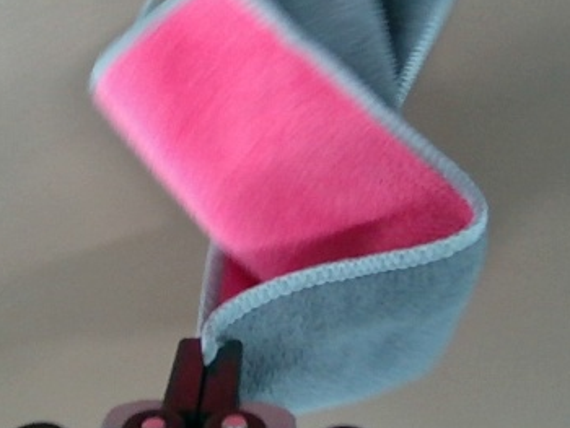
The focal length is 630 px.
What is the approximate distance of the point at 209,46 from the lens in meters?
0.20

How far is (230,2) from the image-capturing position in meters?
0.20

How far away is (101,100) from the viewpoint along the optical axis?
0.749 feet

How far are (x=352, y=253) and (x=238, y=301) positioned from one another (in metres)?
0.05

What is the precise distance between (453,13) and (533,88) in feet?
0.14

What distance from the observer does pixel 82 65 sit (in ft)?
0.74

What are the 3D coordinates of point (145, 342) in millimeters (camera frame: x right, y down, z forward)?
(-61, 55, 278)

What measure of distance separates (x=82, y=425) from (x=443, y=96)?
216mm

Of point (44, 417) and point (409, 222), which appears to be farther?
point (44, 417)

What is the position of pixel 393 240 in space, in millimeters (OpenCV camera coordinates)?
(32, 7, 190)

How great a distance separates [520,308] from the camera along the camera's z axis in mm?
280

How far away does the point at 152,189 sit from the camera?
24.7 centimetres

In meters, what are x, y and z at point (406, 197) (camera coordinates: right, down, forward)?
(0.036, -0.005, 0.188)

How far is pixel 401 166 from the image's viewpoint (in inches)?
7.40

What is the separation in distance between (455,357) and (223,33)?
0.585 feet

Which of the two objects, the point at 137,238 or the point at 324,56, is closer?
the point at 324,56

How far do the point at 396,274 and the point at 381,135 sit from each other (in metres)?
0.04

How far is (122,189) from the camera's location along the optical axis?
24.7 centimetres

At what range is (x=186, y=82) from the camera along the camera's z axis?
204 mm

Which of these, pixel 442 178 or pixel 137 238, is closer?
pixel 442 178

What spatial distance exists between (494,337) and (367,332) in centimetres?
12.7
